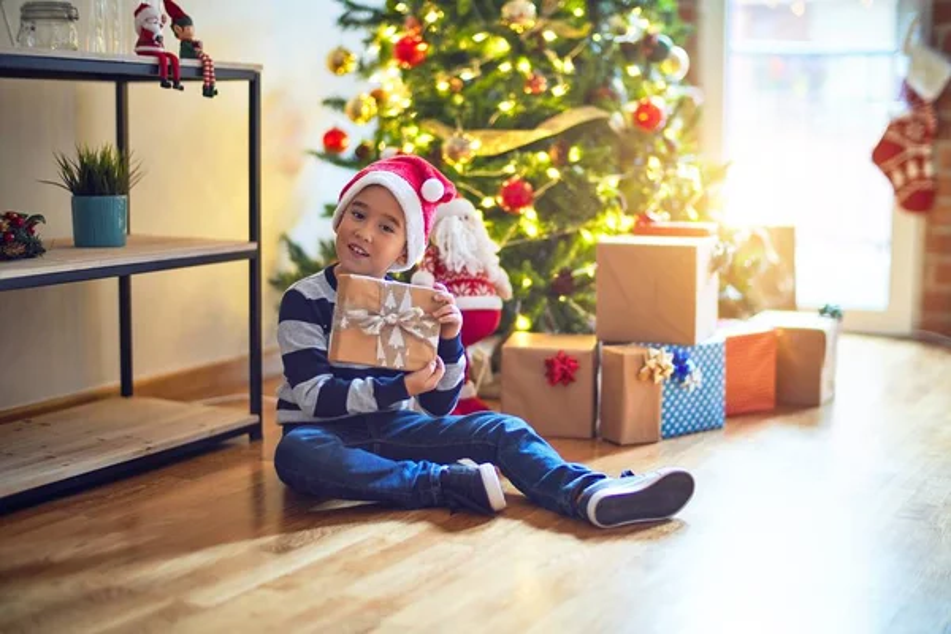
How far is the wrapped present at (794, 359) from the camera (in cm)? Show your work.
Edge pixels: (795, 310), (795, 407)
Actual span ≈ 24.4 cm
Span in pixels = 407 - 310 = 97 px
Focal length ≈ 1360 px
Depth = focal length × actual span / span in pixels = 1360 × 24.4 / 97 = 342.1 cm
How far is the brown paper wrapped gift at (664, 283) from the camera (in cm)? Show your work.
Edge pixels: (595, 290), (718, 290)
Actual span ≈ 28.0 cm
Span in pixels = 718 - 595 = 123 px
Depth = focal length × actual span / span in pixels = 1360 × 28.0 / 123 = 309.6 cm
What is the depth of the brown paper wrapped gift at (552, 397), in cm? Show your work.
Edge pixels: (550, 333), (550, 437)
Actual span ≈ 23.5 cm
Span in pixels = 437 - 333 = 104 px
Depth = focal length × actual span / span in pixels = 1360 × 23.5 / 104 = 307.3 cm
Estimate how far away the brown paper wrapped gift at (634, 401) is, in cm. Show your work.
Edge pixels: (632, 344), (630, 445)
Actual span ≈ 22.5 cm
Span in pixels = √((632 - 630)² + (445 - 344)²) = 101 px
Depth = focal length × actual span / span in pixels = 1360 × 22.5 / 101 = 303.0 cm
